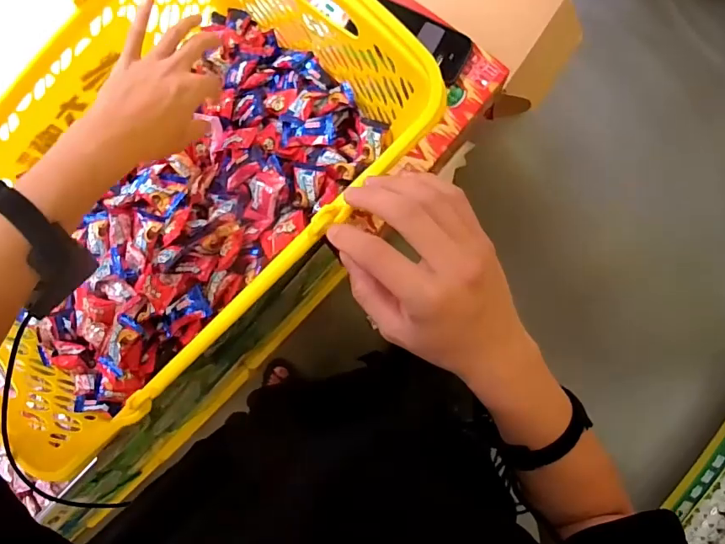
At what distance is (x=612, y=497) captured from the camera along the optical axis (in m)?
0.374

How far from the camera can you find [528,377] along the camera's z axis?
1.097ft

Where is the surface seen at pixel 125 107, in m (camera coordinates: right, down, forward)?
(-0.173, -0.123, 0.341)

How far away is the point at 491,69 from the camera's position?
1.960ft

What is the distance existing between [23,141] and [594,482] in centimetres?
60.9

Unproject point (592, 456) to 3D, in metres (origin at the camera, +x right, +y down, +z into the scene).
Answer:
(0.193, 0.149, 0.375)

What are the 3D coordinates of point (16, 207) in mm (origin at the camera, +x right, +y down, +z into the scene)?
(-238, -44, 298)

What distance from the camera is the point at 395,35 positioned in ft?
1.124

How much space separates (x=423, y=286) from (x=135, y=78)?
0.893 feet

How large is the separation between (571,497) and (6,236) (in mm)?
459

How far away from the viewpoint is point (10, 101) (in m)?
0.367

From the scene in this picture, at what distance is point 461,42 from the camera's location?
588mm

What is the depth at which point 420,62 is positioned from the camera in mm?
341

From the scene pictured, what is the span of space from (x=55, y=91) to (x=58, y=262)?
0.657ft

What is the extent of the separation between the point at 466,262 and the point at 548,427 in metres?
0.152

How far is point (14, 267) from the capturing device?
28.1 cm

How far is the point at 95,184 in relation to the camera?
319 millimetres
